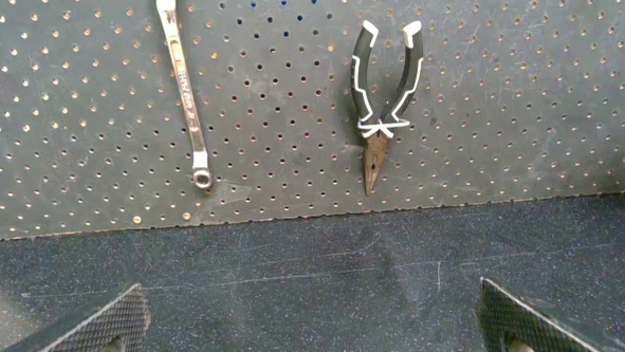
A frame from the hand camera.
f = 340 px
From the lens, the spot at pixel x=456, y=347 is about 9.4 inches away.
Looking through the camera, the spot at pixel x=344, y=84 is about 12.6 inches away.
The actual distance between the spot at pixel x=374, y=148 and the spot at pixel x=456, y=347 is close to 6.9 inches.
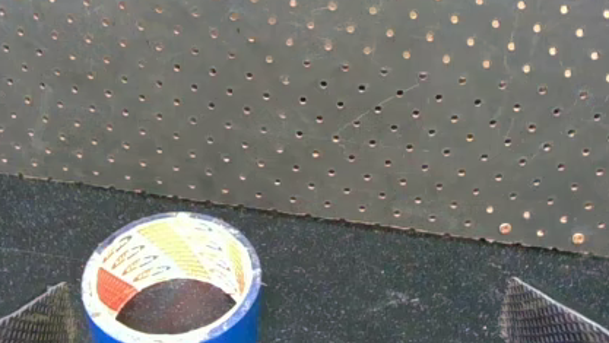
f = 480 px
From the lens, the spot at pixel x=193, y=183 is about 14.4 inches away.
Looking through the camera, the spot at pixel x=430, y=142 is about 13.0 inches away.
The actual distance between the spot at pixel x=29, y=156 and the spot at pixel x=435, y=121 is close to 12.3 inches.
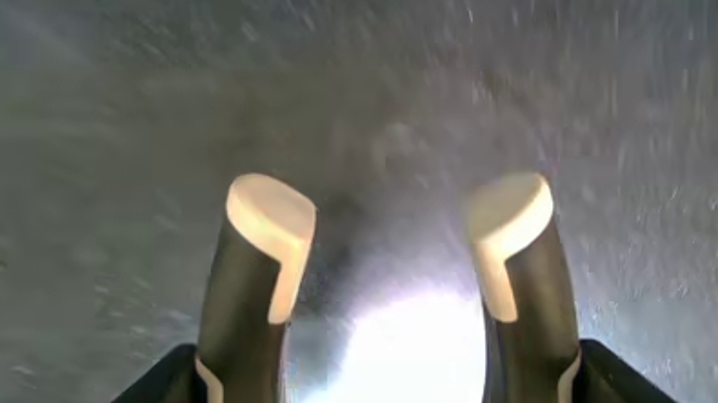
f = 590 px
From the lens, the spot at pixel x=193, y=22 is about 10.6 inches away.
Looking through the camera, the spot at pixel x=179, y=20 is about 10.6 inches away.
The actual distance between the spot at pixel x=140, y=240 and the spot at pixel x=589, y=137 is close to 8.4 inches.
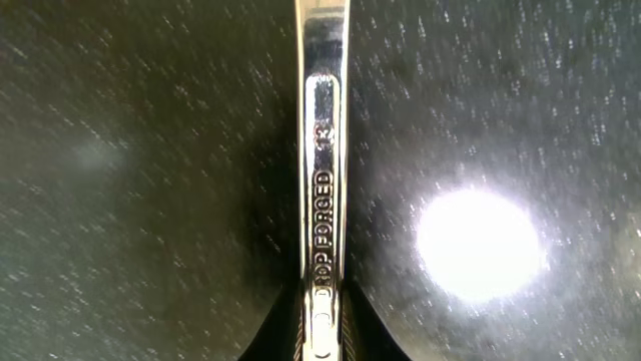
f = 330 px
From the lens, the spot at pixel x=82, y=303 is about 3.8 inches away.
Looking through the camera, the spot at pixel x=119, y=72 is about 3.4 inches away.
The actual distance between the spot at pixel x=119, y=72 and the spot at pixel x=543, y=257 is close to 5.0 inches.
